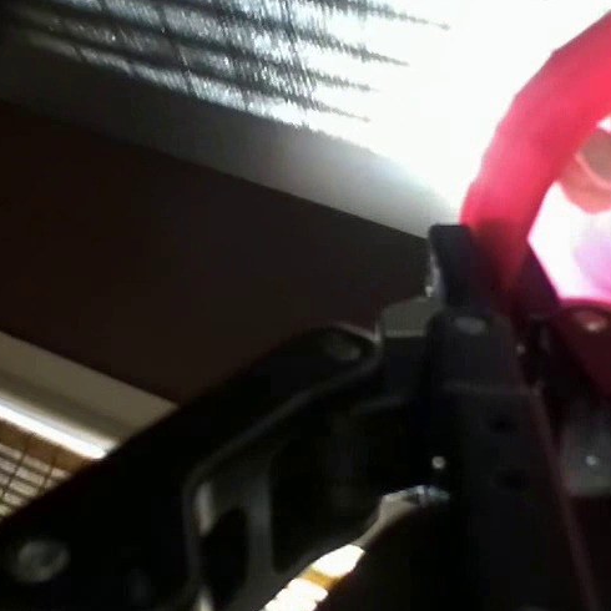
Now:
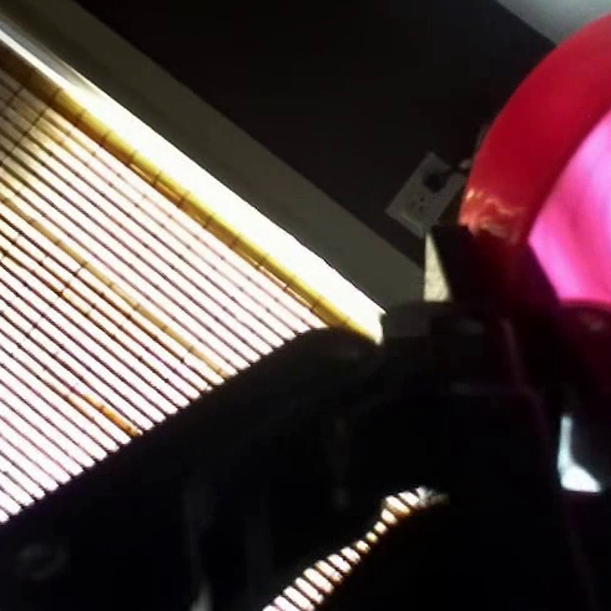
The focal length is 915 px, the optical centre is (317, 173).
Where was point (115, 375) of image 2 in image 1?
out of view
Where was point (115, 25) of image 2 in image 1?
[158, 390]
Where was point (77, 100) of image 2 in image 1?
hidden
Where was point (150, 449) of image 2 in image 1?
on the gripper
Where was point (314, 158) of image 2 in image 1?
hidden
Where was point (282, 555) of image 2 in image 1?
on the gripper
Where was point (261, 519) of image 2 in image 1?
on the gripper
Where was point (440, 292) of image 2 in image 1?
on the gripper
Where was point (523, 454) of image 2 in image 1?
on the gripper
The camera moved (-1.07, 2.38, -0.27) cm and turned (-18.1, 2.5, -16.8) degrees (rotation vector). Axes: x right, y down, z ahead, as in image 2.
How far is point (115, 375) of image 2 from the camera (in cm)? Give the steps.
In image 1: out of view, so can't triangulate
Depth ≈ 131.5 cm
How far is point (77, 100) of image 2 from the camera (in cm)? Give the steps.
In image 1: hidden, so can't triangulate
Depth ≈ 133.5 cm
